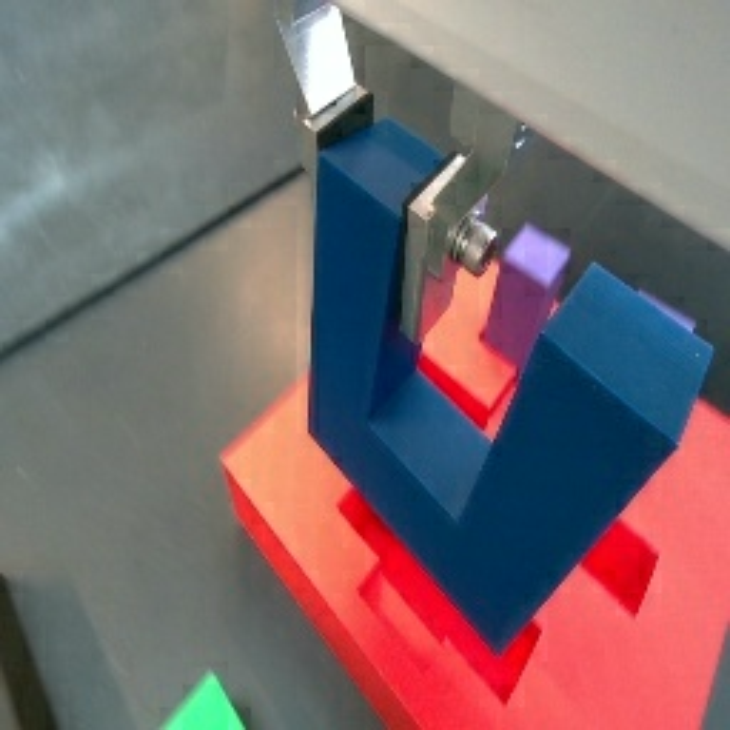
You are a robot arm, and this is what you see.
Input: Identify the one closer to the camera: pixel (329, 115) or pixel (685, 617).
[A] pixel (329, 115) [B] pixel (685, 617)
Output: [A] pixel (329, 115)
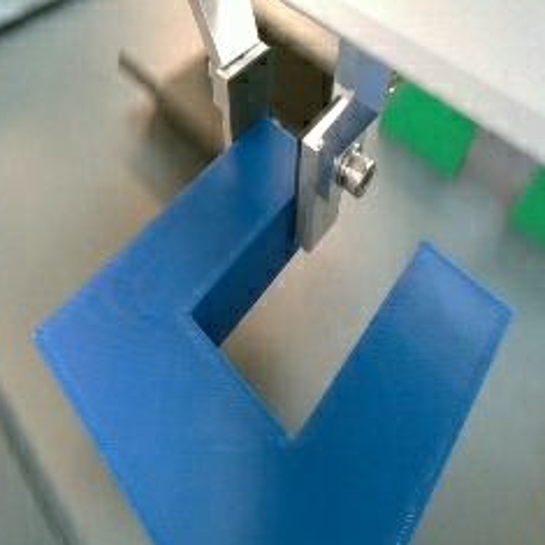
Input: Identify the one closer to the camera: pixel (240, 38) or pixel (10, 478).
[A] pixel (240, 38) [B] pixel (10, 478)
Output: [A] pixel (240, 38)
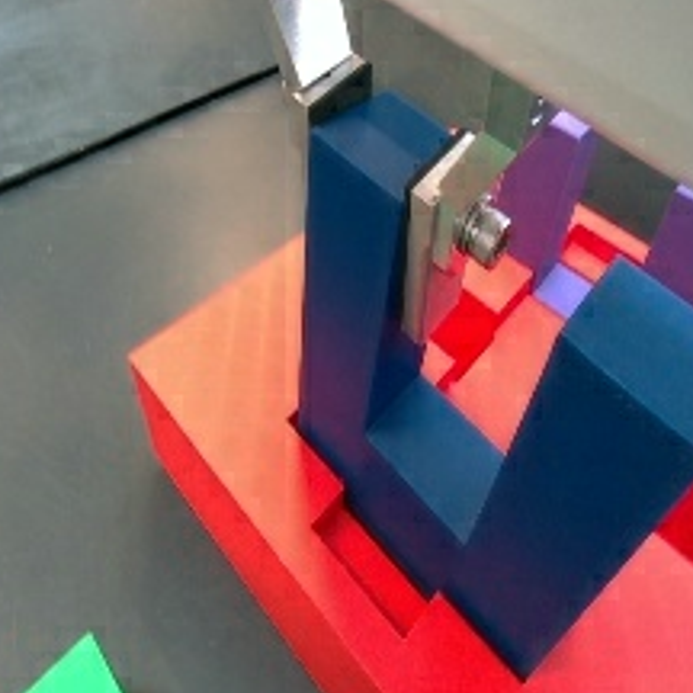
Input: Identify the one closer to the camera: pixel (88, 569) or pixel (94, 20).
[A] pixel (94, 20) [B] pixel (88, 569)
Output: [B] pixel (88, 569)
